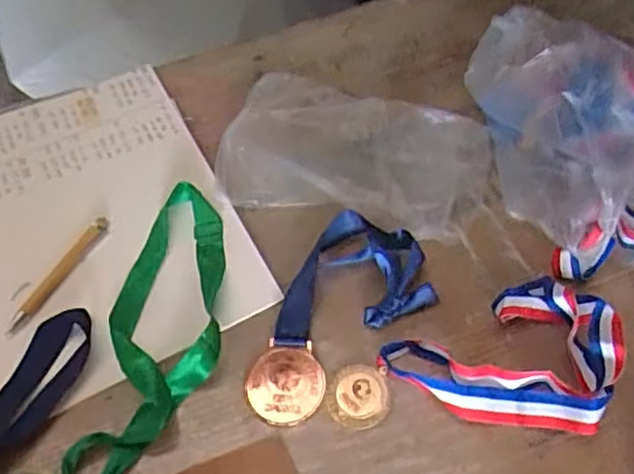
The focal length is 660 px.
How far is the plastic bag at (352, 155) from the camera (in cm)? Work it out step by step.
Opposite edges: (224, 132), (489, 179)
Actual size ≈ 25.5 cm
Size in the image = √((489 − 224)² + (179 − 132)²) = 269 px
Distance from the camera = focal length × actual size / size in the image = 660 × 25.5 / 269 = 62.6 cm
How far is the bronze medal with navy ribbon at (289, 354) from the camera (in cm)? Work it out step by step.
Opposite edges: (246, 398), (417, 242)
Actual size ≈ 18.6 cm
Size in the image = √((417 − 246)² + (398 − 242)²) = 231 px
Distance from the camera = focal length × actual size / size in the image = 660 × 18.6 / 231 = 53.1 cm
